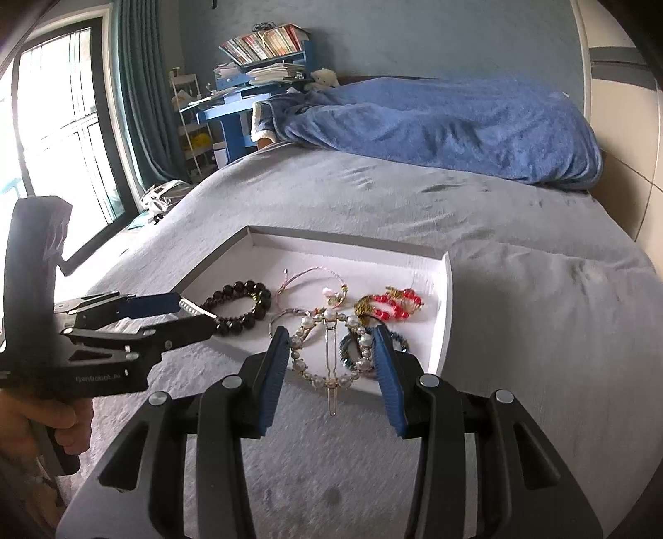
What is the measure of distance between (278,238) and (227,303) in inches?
4.85

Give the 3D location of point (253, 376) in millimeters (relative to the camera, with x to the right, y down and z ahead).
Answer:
(-26, 37, 81)

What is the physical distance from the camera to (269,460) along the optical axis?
0.151 metres

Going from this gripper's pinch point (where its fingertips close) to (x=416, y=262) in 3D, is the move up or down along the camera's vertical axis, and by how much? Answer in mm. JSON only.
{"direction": "up", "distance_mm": 48}

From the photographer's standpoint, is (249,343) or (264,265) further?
(264,265)

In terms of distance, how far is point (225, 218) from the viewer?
0.492 meters

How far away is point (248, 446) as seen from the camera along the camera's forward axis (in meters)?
0.160

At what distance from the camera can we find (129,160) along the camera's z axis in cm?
135.4

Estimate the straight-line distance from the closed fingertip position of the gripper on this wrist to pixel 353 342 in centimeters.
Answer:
10.7

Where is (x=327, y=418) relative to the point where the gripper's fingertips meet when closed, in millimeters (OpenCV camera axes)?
(-1, 79, 49)

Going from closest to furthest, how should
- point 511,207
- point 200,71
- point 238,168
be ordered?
point 511,207 → point 238,168 → point 200,71

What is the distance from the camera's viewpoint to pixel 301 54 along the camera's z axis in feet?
3.761

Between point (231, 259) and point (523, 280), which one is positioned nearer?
point (523, 280)

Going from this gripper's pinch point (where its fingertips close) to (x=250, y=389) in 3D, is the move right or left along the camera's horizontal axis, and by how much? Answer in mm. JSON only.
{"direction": "left", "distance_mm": 27}

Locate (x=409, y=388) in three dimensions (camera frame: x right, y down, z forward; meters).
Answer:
(0.026, 0.038, 0.074)

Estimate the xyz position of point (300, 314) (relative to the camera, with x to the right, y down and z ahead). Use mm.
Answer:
(-30, 46, 269)

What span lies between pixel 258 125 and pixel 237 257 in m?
0.794

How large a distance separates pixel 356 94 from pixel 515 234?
986mm

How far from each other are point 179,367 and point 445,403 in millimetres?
256

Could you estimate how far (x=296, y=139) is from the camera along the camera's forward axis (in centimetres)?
89.8

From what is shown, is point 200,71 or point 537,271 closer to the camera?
point 537,271

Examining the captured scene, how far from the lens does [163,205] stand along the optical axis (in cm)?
129.5

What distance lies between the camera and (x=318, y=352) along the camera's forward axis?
22.9 cm

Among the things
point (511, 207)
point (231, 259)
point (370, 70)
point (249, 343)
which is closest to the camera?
point (249, 343)

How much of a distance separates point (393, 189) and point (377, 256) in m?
0.279

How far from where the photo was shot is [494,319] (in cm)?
23.2

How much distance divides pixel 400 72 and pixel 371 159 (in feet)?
3.192
